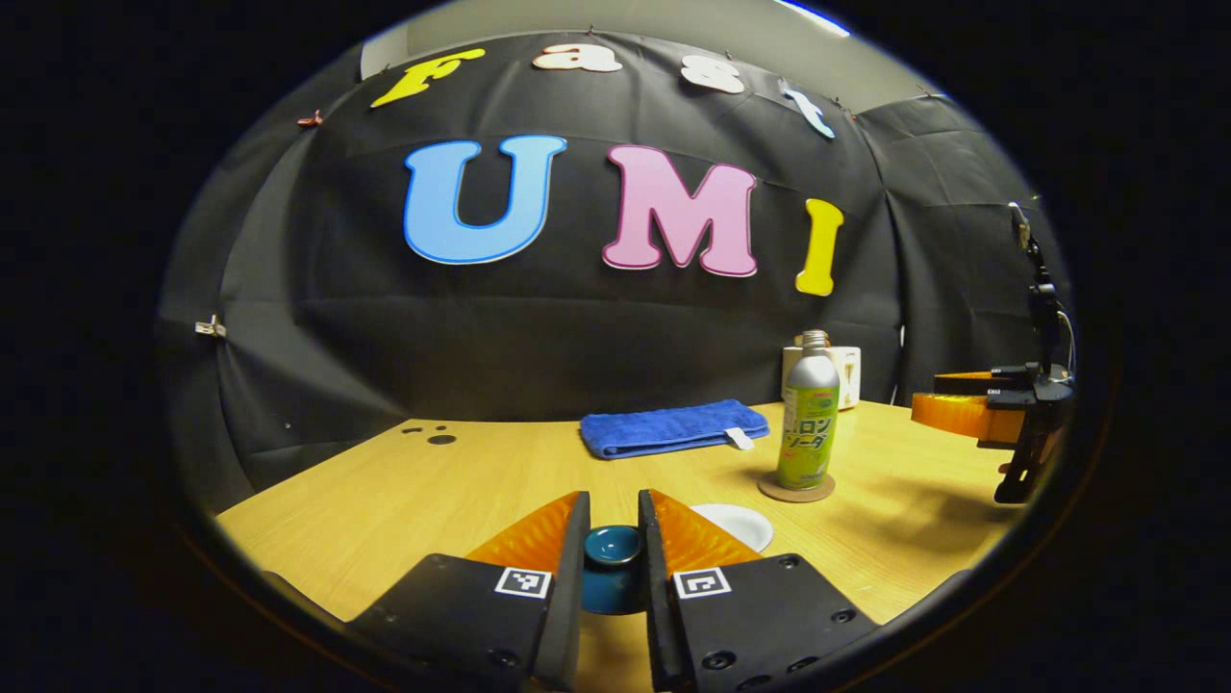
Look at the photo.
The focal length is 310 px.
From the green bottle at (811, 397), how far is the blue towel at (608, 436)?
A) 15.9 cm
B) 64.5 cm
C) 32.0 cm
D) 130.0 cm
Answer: C
